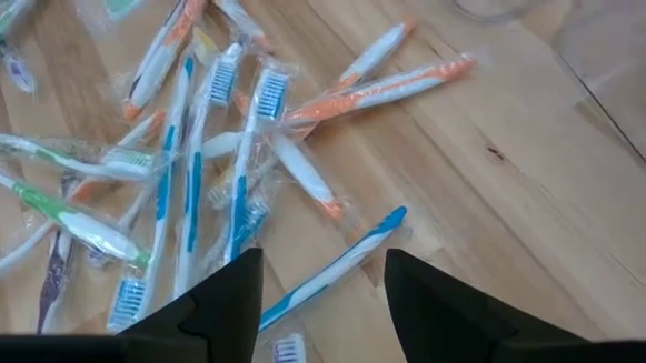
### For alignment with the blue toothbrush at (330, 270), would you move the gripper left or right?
right

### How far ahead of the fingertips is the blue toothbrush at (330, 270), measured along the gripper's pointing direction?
approx. 71 millimeters

